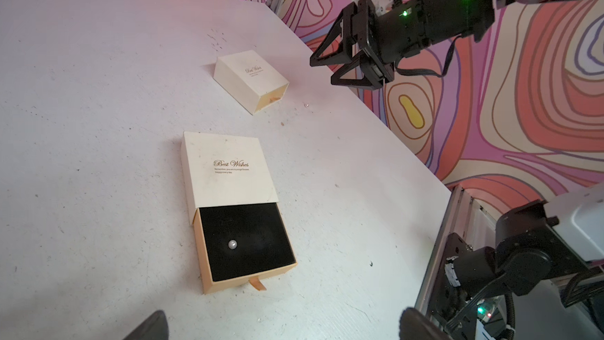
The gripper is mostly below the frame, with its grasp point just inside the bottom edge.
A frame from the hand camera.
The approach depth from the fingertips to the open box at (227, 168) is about 17.7 centimeters.
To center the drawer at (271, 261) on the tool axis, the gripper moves 0.9 centimeters to the left and 7.2 centimeters down.
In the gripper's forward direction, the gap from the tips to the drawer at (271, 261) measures 11.3 centimeters.
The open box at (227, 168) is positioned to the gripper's left.
